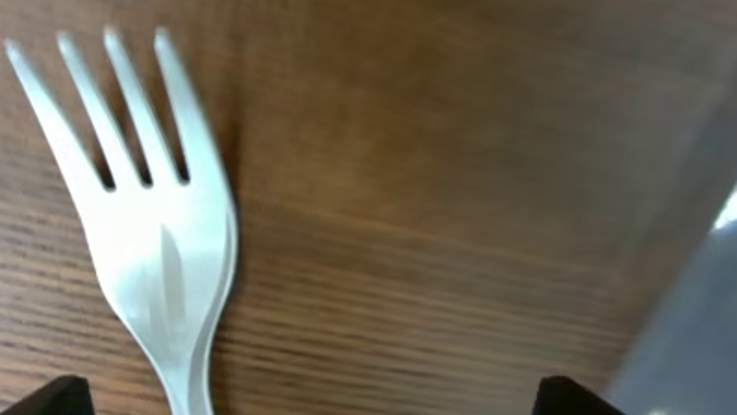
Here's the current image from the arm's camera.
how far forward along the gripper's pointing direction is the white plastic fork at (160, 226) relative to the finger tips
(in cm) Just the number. 2.4
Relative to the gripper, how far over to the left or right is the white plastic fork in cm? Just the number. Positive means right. -2.8
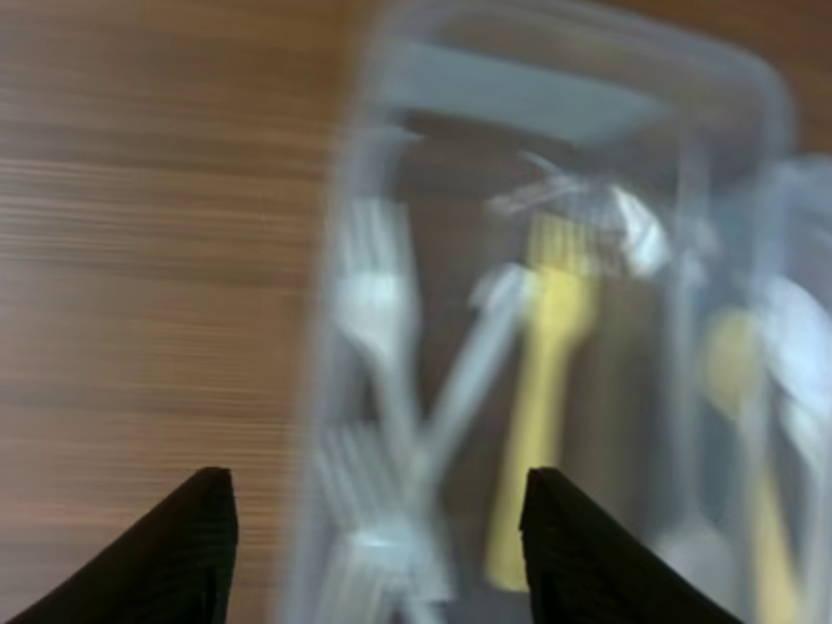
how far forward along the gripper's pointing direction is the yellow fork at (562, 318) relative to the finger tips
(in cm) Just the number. 17.5
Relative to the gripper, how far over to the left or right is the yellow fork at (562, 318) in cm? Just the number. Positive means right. 7.9
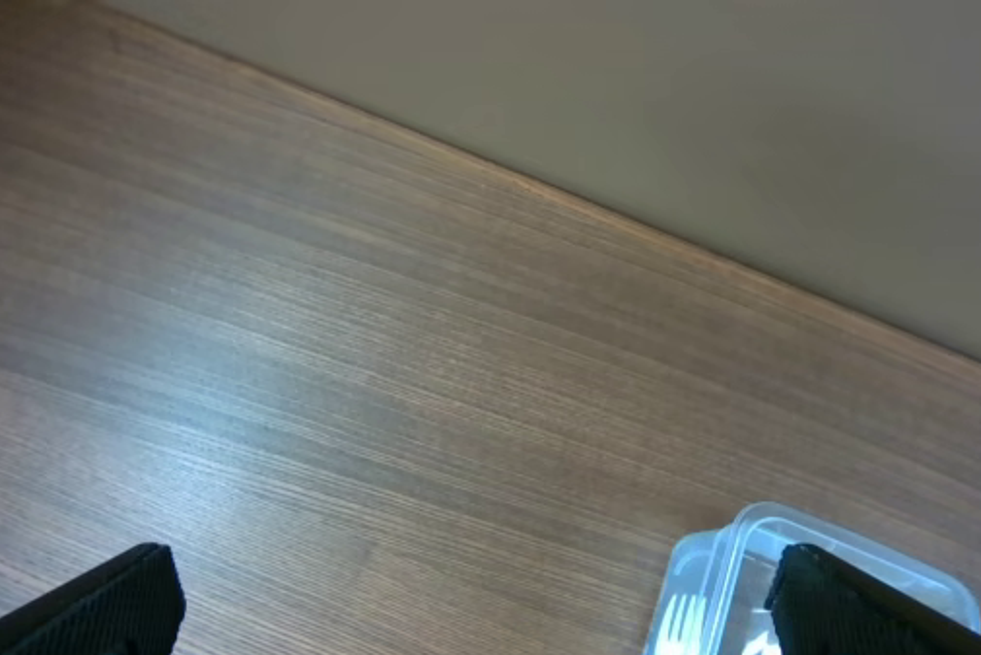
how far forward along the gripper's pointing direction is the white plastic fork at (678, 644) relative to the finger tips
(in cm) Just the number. 19.8
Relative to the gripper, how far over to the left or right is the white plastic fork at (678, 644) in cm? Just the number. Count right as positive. 12.1
